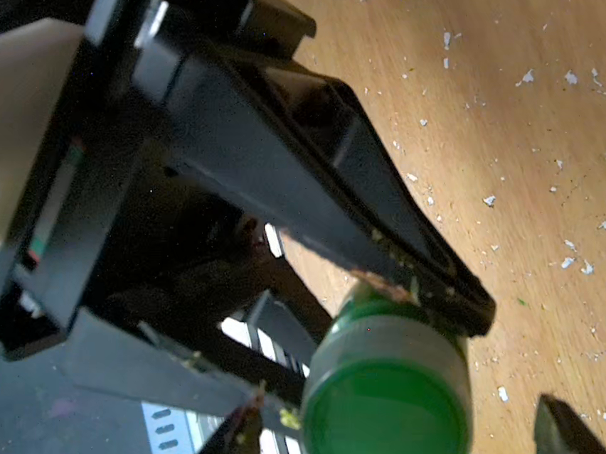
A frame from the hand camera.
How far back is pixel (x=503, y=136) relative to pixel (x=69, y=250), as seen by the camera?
Approx. 0.163 m

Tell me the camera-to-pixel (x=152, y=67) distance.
Approx. 0.102 m

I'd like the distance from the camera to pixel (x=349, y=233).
Approx. 0.098 m

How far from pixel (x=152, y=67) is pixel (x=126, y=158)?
Approx. 0.019 m

